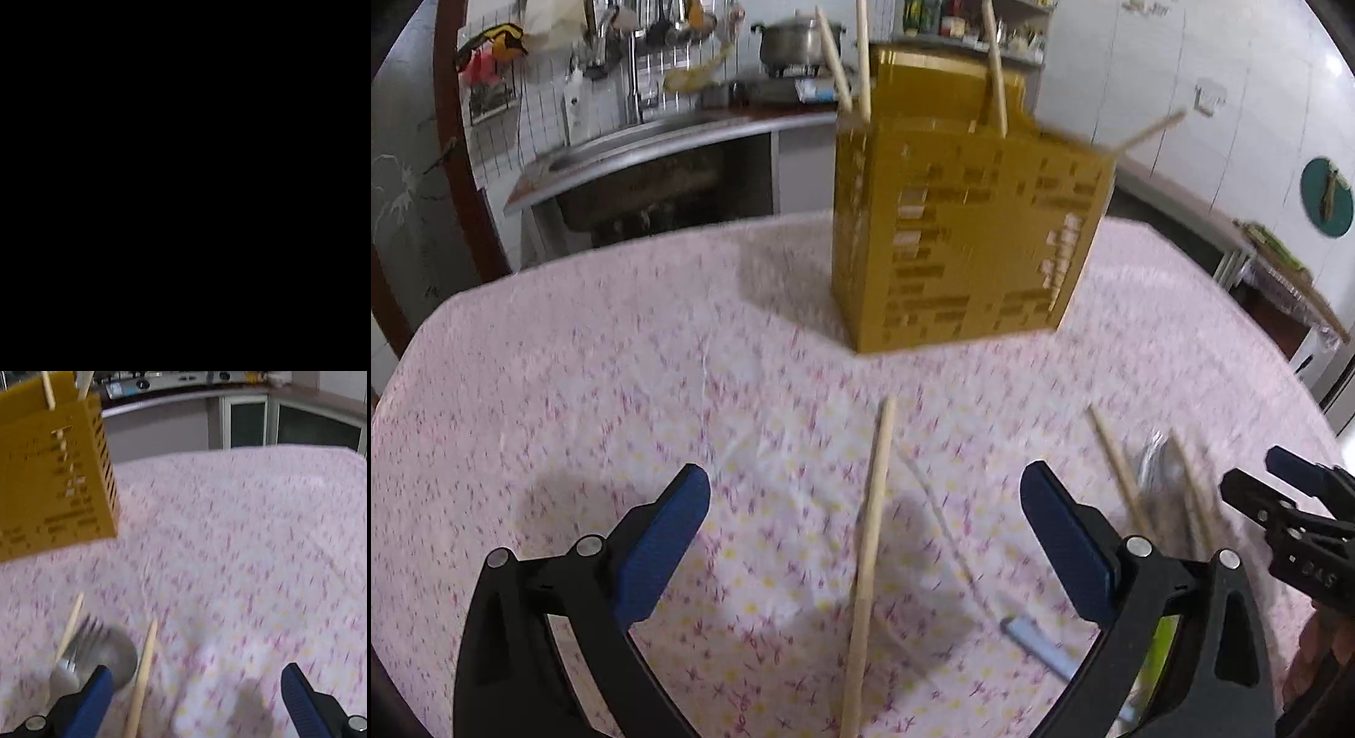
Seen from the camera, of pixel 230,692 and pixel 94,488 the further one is pixel 94,488.
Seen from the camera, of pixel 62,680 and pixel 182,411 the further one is pixel 182,411.
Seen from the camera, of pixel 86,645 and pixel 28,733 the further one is pixel 86,645.
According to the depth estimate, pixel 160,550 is 23 centimetres from the camera.
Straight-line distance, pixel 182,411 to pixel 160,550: 105 centimetres.
